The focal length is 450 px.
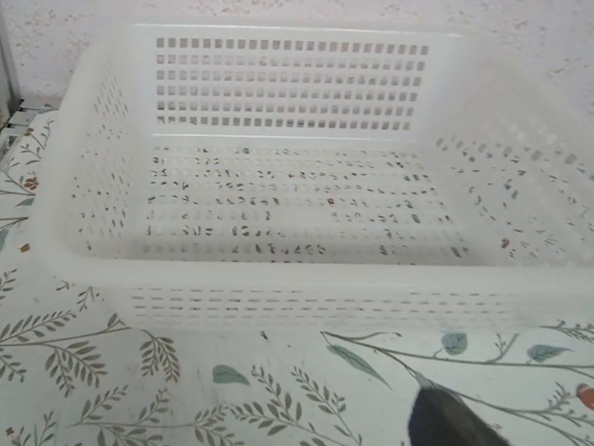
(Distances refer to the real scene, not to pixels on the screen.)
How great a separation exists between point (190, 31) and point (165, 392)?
0.923ft

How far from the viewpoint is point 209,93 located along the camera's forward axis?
0.425 m

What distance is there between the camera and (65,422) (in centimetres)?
24.4

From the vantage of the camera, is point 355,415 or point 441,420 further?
point 355,415

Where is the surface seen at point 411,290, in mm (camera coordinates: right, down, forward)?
(56, 31, 259)

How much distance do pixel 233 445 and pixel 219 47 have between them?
0.992 feet

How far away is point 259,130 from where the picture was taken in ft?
1.510

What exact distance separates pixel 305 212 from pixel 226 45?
0.531 ft

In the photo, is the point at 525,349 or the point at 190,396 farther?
the point at 525,349

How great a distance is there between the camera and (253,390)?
28.3 centimetres

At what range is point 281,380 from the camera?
0.291 m

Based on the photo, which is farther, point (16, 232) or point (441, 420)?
point (16, 232)

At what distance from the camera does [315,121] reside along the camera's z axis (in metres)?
0.464

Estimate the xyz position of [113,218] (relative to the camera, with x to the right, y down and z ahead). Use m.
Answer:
(-0.131, -0.003, 0.302)

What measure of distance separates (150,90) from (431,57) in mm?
272

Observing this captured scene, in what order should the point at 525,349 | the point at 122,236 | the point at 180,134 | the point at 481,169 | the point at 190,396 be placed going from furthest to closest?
1. the point at 180,134
2. the point at 481,169
3. the point at 525,349
4. the point at 122,236
5. the point at 190,396

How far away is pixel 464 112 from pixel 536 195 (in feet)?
0.369

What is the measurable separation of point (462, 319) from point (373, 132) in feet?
0.683

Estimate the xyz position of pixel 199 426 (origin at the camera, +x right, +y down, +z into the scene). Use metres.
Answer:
(-0.057, 0.105, 0.262)

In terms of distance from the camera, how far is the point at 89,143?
0.268 metres

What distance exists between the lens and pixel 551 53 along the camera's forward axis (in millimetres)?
491

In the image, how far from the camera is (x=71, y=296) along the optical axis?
29.2cm

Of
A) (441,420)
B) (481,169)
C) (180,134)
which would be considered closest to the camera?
(441,420)
